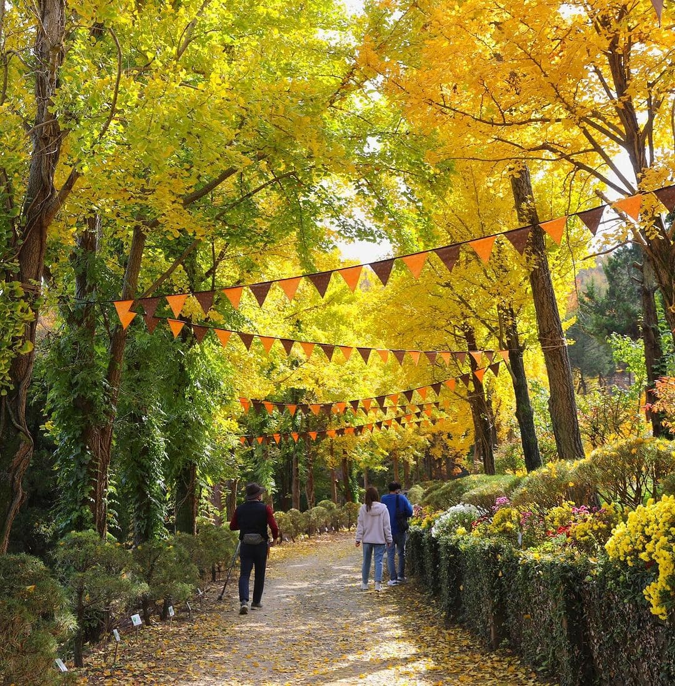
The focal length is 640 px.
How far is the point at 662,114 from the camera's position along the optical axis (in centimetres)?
663

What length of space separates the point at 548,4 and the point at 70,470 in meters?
7.89

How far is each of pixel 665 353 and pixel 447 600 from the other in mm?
15942

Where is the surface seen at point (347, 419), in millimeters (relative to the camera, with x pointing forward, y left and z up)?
(25344, -407, -3012)

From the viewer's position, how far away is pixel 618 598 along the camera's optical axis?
364 centimetres

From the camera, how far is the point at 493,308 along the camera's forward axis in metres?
14.2

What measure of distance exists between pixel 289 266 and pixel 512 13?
1047 cm

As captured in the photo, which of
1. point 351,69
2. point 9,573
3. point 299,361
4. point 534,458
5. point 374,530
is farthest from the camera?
point 299,361

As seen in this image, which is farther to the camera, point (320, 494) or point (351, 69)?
point (320, 494)

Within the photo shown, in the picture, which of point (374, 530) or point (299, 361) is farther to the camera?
point (299, 361)

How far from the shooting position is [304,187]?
30.8ft

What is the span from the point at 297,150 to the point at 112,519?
7.09 m

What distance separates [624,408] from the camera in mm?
16453

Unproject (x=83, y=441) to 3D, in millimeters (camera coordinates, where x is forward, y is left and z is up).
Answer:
(8633, 3418, -1320)

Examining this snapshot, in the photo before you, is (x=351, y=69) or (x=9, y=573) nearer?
(x=9, y=573)

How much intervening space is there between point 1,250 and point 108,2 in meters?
2.47

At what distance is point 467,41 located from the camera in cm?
668

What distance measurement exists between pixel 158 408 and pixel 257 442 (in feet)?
36.7

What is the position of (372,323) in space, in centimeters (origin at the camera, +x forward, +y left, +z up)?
(1670, -90, 50)

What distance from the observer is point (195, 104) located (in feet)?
20.9

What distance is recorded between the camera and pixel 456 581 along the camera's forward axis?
24.1 ft

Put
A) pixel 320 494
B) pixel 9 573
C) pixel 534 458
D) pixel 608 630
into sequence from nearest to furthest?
1. pixel 608 630
2. pixel 9 573
3. pixel 534 458
4. pixel 320 494

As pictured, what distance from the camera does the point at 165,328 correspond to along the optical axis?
37.6 ft
